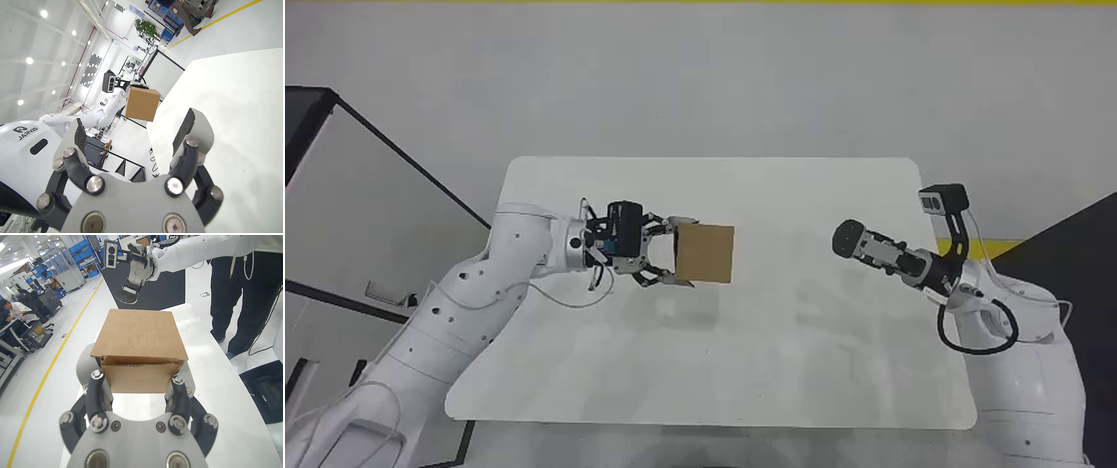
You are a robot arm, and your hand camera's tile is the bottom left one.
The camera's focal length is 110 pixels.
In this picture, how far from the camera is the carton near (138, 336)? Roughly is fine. 4 in
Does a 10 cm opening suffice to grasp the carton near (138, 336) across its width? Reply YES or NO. YES
